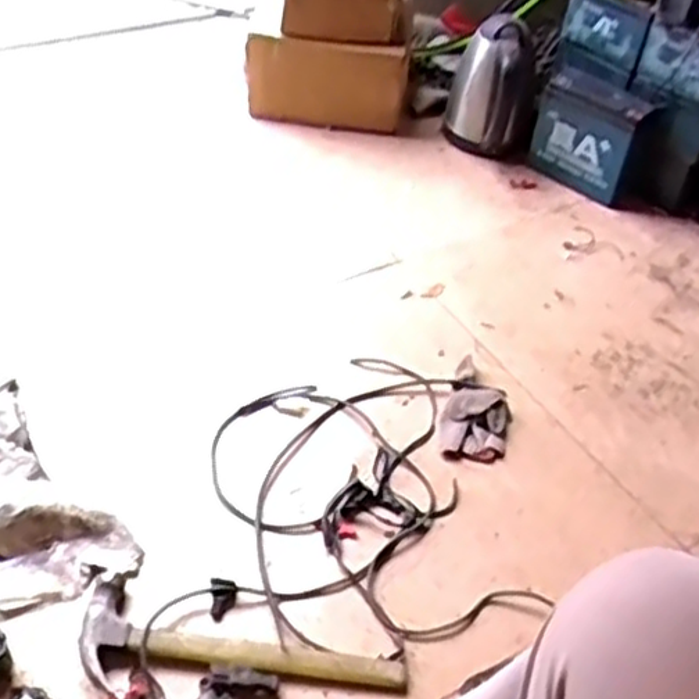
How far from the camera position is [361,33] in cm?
154.5

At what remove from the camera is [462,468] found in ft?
3.52

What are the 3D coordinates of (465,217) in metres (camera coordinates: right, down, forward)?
(0.193, -0.220, 1.464)

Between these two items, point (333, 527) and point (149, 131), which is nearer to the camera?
point (333, 527)

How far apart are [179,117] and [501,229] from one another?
0.65 meters

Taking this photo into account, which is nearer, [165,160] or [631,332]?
[631,332]

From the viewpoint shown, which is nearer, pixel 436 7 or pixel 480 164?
pixel 480 164

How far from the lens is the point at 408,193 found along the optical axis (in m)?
1.46

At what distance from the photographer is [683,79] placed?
4.760ft

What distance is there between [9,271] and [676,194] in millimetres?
1137

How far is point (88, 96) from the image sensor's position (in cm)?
171.2

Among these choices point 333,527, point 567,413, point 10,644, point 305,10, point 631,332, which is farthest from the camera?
point 305,10

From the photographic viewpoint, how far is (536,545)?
39.35 inches

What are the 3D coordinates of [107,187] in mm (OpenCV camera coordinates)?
(-400, -267, 1474)

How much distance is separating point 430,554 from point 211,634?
0.849 ft

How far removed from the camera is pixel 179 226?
134.5 centimetres

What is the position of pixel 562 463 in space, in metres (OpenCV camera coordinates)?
(0.270, 0.145, 1.101)

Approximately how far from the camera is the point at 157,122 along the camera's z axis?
1672mm

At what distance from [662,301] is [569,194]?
0.28 meters

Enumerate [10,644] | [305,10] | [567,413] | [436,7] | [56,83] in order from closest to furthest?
1. [10,644]
2. [567,413]
3. [305,10]
4. [56,83]
5. [436,7]

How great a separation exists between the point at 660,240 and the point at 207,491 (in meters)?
0.91

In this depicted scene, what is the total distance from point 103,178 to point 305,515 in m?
0.79

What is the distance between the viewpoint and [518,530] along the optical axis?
1.02m
